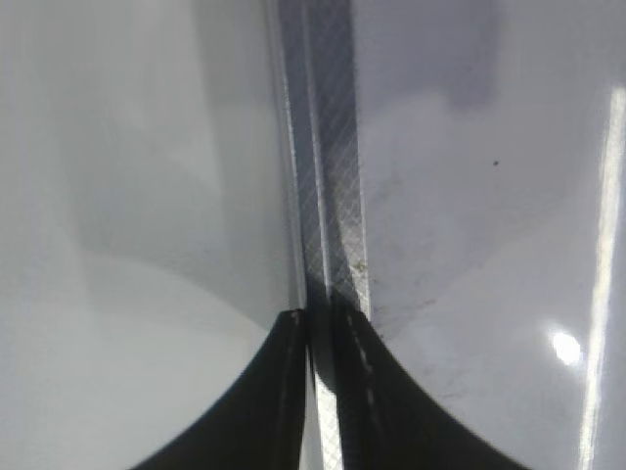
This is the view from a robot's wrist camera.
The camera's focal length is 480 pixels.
The surface at column 299, row 431 lies at roughly 9.5cm from the camera.
Looking at the surface at column 312, row 393 and the surface at column 388, row 365, the one further back is the surface at column 312, row 393.
Looking through the camera, the surface at column 257, row 452 is about 6.4cm away.
The estimated depth of the surface at column 419, row 28 from the camera is 10.2cm.
The scene depth at the surface at column 487, row 381 is 13.2cm.
